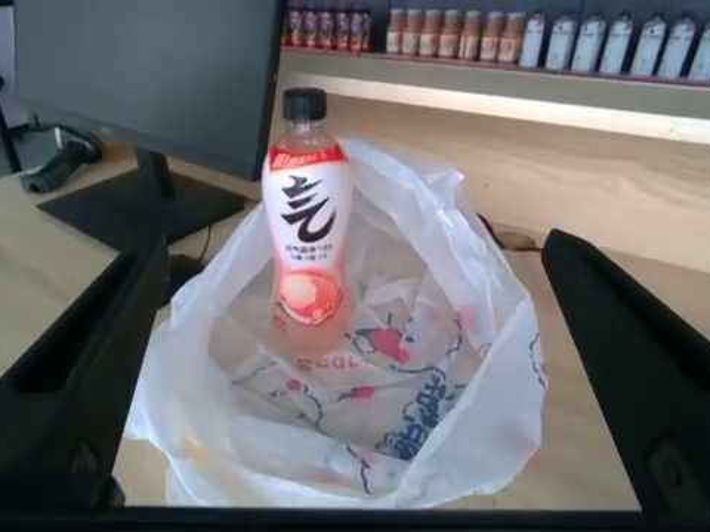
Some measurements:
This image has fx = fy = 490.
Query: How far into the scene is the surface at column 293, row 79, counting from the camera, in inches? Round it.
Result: I'd estimate 22 inches.
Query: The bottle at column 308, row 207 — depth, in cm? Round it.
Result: I'd estimate 32 centimetres.
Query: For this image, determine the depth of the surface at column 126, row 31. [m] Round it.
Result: Around 0.50 metres.
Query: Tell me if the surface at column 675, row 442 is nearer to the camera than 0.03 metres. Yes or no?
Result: no
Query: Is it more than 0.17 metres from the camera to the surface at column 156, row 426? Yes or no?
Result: yes
